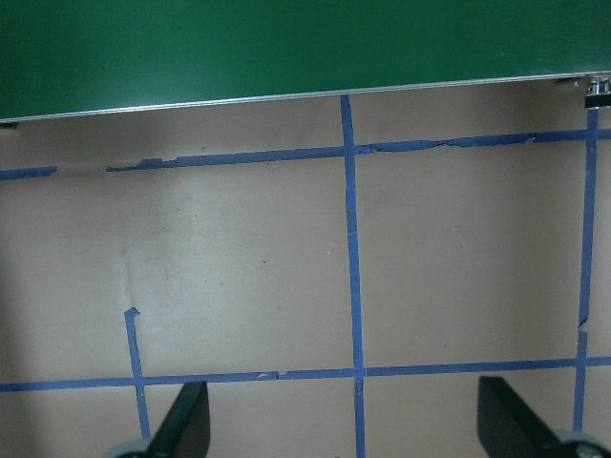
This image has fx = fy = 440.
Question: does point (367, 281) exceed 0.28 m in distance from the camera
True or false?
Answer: true

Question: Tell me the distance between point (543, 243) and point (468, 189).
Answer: 10 cm

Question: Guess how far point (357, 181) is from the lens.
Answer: 45 cm

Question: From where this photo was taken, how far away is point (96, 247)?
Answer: 47 cm

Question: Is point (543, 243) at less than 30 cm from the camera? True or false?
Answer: false

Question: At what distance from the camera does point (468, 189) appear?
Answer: 45 cm

